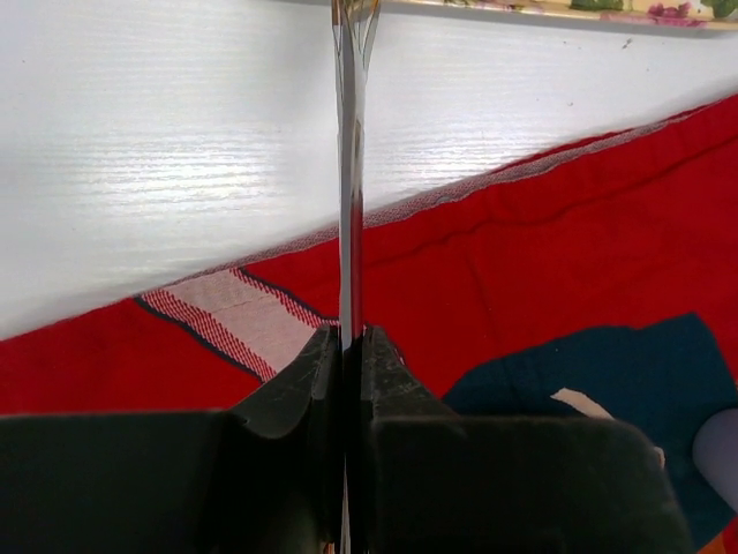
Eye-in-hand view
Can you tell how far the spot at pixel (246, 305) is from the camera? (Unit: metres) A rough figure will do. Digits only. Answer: 0.24
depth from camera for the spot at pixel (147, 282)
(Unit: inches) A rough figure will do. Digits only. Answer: 9
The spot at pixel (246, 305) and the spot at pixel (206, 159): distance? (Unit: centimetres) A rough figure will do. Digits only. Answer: 8
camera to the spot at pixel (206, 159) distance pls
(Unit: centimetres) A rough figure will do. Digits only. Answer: 23
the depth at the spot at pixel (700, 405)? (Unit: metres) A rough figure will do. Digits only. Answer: 0.29
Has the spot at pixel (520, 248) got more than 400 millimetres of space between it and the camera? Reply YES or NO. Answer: NO.
